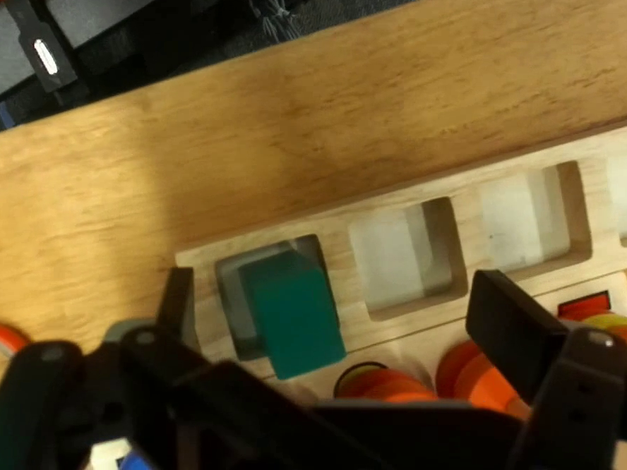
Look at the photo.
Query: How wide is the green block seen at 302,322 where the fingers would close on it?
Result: Looks like 2.5 centimeters.
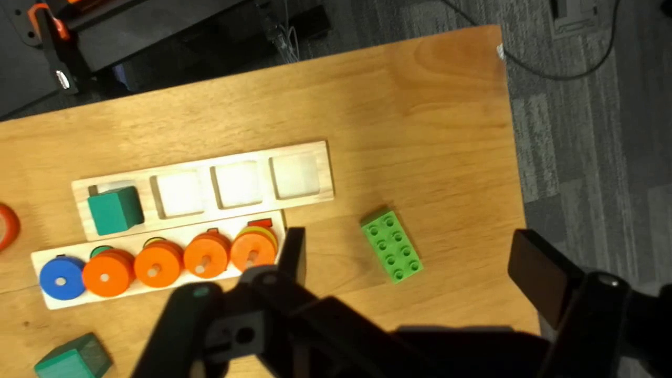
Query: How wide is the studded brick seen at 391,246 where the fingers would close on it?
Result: Looks like 3.2 centimeters.
